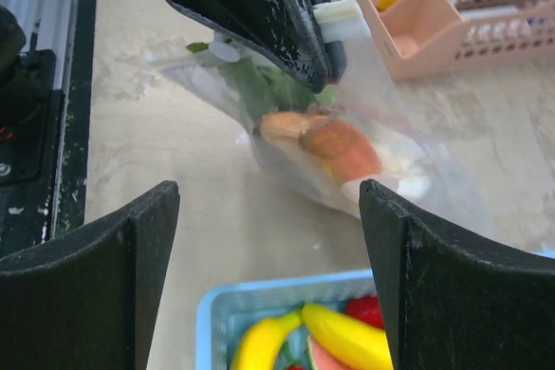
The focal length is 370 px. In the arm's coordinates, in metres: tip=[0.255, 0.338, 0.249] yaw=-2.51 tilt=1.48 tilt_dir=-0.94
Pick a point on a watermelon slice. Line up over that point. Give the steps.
Watermelon slice: at (316, 351)
Spot straight below the gripper: (266, 282)
Offset right in the image: about 0.041 m
Offset up in the image: about -0.041 m
Image right, in the arm's axes = (cos(yaw), sin(yaw)) = (cos(-2.51), sin(-2.51)) = (-0.807, -0.590)
Image up, in the arm's axes = (-sin(yaw), cos(yaw)) = (0.590, -0.807)
Move = offset right * image right + offset up * image up = 0.041 * (-0.807, -0.590) + (-0.041) * (0.590, -0.807) = (-0.057, 0.009) m
Goal = tip + move = (0.255, 0.338) + (-0.057, 0.009) = (0.198, 0.347) m
Length of the move = sqrt((-0.057)^2 + 0.009^2) = 0.058 m
Lined up before moving (within 0.02 m)? 0.058 >= 0.02, so no
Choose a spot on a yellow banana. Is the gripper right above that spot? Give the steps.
Yellow banana: at (261, 343)
Spot straight below the gripper: (266, 282)
Offset right in the image: about -0.004 m
Offset up in the image: about -0.036 m
Image right, in the arm's axes = (cos(yaw), sin(yaw)) = (cos(-2.51), sin(-2.51)) = (-0.807, -0.590)
Image up, in the arm's axes = (-sin(yaw), cos(yaw)) = (0.590, -0.807)
Move = offset right * image right + offset up * image up = -0.004 * (-0.807, -0.590) + (-0.036) * (0.590, -0.807) = (-0.018, 0.031) m
Goal = tip + move = (0.255, 0.338) + (-0.018, 0.031) = (0.237, 0.369) m
Length of the move = sqrt((-0.018)^2 + 0.031^2) = 0.036 m
Lined up (within 0.02 m)? 0.036 >= 0.02, so no
